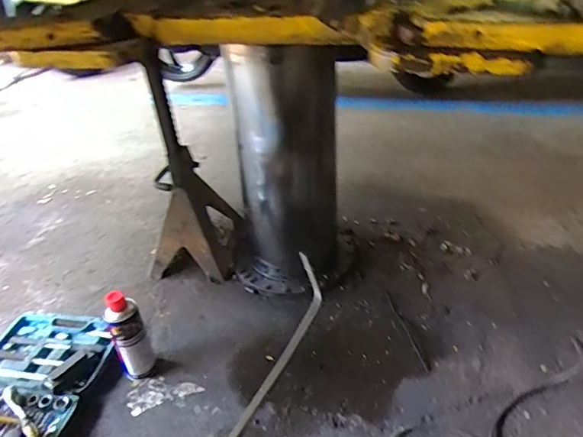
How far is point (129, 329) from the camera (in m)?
0.92
